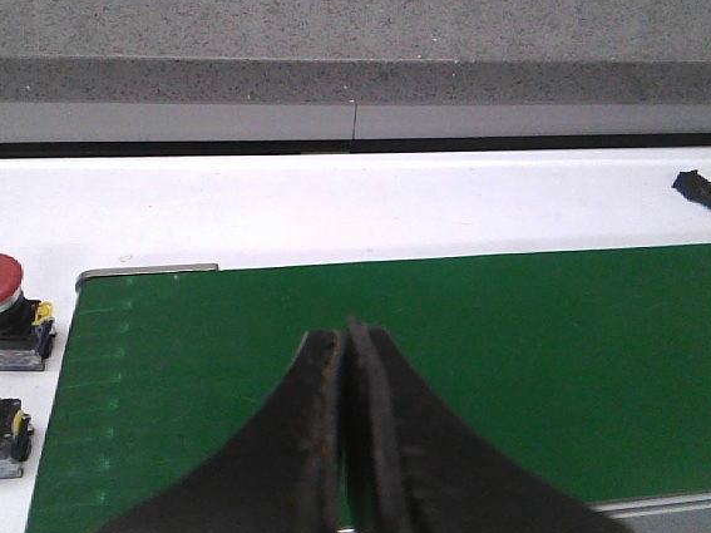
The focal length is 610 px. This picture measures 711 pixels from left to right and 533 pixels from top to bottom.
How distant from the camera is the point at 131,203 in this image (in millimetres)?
481

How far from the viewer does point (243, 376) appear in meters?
0.32

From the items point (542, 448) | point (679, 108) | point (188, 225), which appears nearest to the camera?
point (542, 448)

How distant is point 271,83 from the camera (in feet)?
1.56

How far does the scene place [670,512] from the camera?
30.4 centimetres

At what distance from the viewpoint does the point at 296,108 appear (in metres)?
0.51

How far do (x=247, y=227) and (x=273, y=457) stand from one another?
41.2 centimetres

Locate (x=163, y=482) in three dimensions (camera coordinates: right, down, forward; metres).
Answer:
(-0.086, 0.096, 0.281)

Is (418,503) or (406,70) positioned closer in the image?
(418,503)

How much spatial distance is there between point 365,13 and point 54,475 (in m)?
0.42

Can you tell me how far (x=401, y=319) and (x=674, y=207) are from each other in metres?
0.31

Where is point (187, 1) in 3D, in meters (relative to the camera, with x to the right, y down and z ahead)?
(-0.142, -0.224, 0.507)

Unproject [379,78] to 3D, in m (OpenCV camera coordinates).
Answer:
(0.019, -0.150, 0.482)

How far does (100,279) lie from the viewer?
0.35 meters

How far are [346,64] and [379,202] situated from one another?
0.11 meters

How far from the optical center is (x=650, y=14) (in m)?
0.55

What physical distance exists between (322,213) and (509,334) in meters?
0.20

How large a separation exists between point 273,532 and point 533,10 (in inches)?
22.34

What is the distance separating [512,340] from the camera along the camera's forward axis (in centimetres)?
34.3

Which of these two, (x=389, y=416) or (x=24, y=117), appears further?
(x=24, y=117)

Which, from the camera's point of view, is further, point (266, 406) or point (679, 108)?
point (679, 108)

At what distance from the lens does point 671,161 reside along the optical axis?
56.4 centimetres

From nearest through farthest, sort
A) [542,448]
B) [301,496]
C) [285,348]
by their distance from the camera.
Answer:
[301,496] < [542,448] < [285,348]
